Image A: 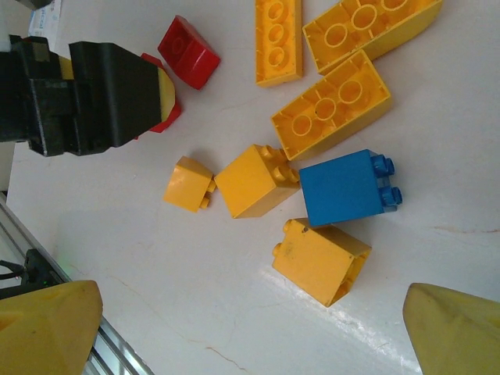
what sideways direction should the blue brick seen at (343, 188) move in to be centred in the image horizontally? left
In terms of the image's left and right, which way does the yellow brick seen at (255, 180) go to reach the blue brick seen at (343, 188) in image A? right
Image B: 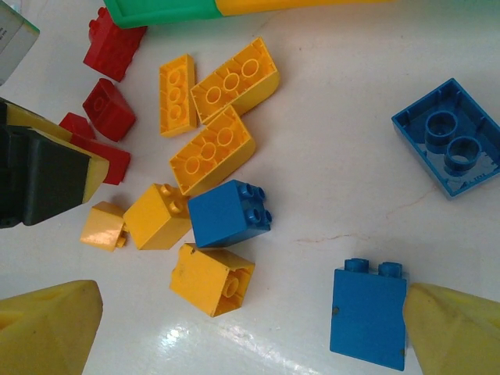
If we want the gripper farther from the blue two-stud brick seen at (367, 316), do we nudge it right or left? left
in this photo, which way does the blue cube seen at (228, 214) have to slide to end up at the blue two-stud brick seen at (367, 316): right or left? right
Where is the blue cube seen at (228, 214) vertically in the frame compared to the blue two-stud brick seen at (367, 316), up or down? up
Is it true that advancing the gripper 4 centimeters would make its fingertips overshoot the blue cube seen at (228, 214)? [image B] no
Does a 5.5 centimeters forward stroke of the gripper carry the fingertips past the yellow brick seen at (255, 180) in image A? no
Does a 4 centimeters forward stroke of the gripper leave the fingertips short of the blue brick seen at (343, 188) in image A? yes
